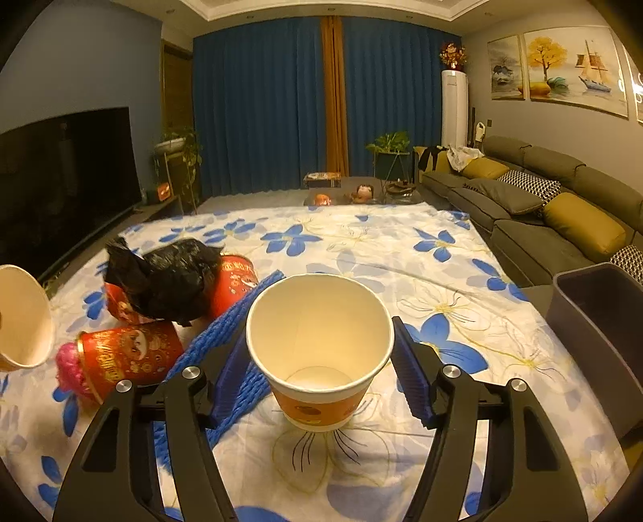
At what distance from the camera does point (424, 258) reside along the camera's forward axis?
1.073ft

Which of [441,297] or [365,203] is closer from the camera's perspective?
[441,297]

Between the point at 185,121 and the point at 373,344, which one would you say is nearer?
the point at 373,344

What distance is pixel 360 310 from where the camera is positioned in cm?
12.6

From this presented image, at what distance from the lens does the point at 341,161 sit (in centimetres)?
291.7

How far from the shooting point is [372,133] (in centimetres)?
273.6

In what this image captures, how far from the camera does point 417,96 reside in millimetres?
2446

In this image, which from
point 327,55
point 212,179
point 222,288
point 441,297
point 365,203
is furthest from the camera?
point 212,179

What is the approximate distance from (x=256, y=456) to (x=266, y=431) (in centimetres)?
2.1

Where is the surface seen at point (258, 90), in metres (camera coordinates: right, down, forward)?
(-0.752, -2.088, 2.421)

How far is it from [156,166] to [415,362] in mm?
2443

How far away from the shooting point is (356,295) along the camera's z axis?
0.127 m

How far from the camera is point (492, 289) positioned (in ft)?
0.842

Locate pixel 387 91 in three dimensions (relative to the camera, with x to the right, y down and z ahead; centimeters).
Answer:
(82.1, -210.0, 244.8)

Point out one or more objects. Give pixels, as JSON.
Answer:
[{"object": "pink tuft", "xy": [68, 367]}]

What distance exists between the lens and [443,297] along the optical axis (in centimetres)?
25.3

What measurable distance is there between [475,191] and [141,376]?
79.54 inches

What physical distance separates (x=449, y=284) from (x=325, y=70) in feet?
10.196
